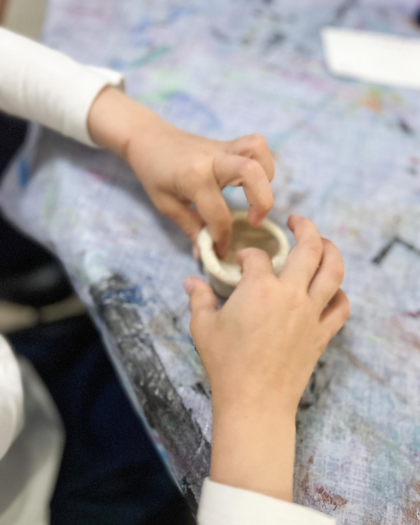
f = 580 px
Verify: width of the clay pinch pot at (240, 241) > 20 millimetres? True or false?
True.
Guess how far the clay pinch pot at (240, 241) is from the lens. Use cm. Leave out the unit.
34.1
